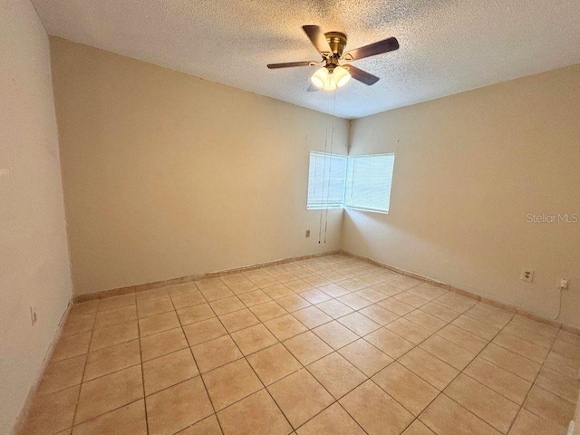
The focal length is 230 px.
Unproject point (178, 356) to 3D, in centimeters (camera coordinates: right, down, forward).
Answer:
(-83, 103, 172)

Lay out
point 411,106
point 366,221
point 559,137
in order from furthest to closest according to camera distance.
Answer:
point 366,221, point 411,106, point 559,137

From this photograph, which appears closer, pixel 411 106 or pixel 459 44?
pixel 459 44

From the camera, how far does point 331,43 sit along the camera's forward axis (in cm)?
176

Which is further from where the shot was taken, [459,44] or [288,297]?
[288,297]

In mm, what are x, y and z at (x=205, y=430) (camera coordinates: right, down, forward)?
(-445, 1116, 1217)

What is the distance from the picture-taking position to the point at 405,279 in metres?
3.36

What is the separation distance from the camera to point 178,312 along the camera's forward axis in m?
2.30

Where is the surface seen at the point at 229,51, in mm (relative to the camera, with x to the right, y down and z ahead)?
(-556, -1534, 2137)

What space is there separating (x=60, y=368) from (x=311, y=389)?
1698mm

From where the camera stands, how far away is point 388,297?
2785 millimetres

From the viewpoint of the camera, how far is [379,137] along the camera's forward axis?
12.4 ft

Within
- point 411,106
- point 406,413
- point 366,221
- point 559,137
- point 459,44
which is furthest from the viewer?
point 366,221

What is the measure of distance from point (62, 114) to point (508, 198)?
453 centimetres

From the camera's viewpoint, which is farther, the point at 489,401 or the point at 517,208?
the point at 517,208

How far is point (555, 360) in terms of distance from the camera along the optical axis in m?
1.85

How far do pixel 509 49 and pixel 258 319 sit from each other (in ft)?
10.4

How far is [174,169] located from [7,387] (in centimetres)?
210

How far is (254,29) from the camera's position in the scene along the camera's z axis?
1.81 m

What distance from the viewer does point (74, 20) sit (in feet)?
5.93

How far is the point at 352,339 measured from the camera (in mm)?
2002

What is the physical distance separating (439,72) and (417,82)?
0.25 meters

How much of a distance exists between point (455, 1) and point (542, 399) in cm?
259
